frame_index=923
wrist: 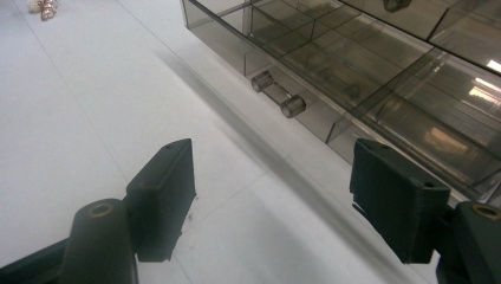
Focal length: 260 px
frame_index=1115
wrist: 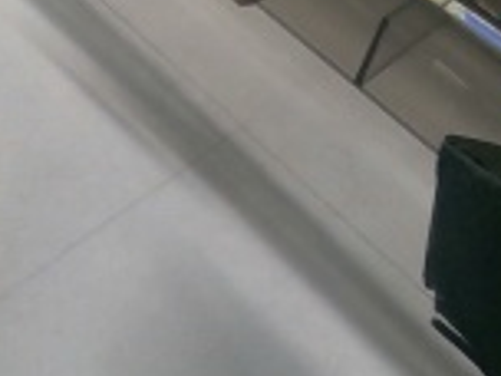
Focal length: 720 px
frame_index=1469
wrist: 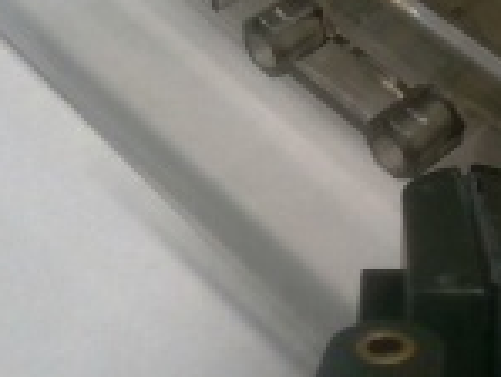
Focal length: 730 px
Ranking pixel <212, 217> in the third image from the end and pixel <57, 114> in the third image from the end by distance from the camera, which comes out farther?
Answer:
pixel <57, 114> in the third image from the end
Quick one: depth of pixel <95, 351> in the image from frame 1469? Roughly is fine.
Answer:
around 0.14 m
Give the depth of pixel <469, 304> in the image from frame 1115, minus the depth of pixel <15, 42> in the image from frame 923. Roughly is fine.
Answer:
-0.14 m
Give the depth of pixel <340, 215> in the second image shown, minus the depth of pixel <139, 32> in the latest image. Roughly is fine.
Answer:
-0.03 m
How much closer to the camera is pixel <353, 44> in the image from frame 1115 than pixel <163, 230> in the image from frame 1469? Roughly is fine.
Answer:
0.02 m
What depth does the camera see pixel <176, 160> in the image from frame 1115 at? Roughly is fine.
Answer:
around 0.16 m
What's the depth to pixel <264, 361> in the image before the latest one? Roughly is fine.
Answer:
around 0.14 m
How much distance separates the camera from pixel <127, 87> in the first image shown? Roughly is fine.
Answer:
around 0.21 m
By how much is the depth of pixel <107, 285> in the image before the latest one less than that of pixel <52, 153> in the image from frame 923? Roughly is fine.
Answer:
0.03 m
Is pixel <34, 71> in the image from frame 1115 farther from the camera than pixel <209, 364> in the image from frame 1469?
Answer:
yes
